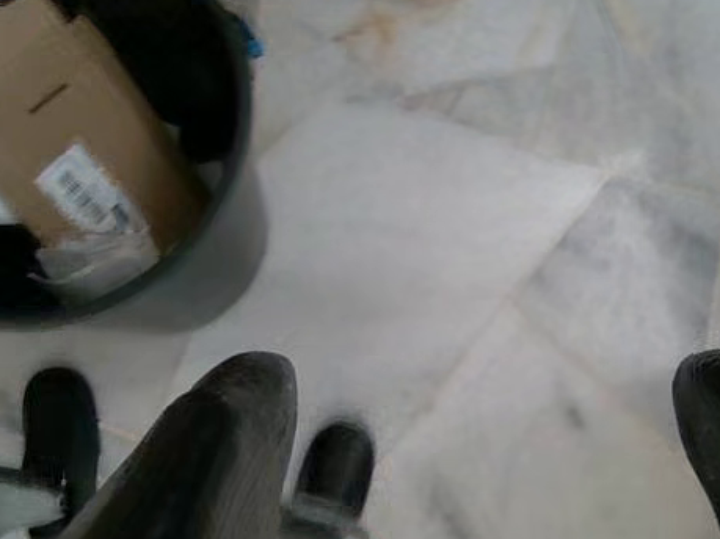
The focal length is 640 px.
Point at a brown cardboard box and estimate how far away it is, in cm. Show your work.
Location: (49, 118)
Endpoints: (1, 193), (130, 80)
Size in the image = √((130 − 1)² + (193 − 80)²) = 171 px
Physical size ≈ 14.4 cm
Distance from the camera = focal length × physical size ÷ size in the image = 640 × 14.4 ÷ 171 = 53.9 cm
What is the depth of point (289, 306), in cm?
69.2
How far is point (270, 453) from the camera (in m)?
0.09
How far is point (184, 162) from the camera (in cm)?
61.1
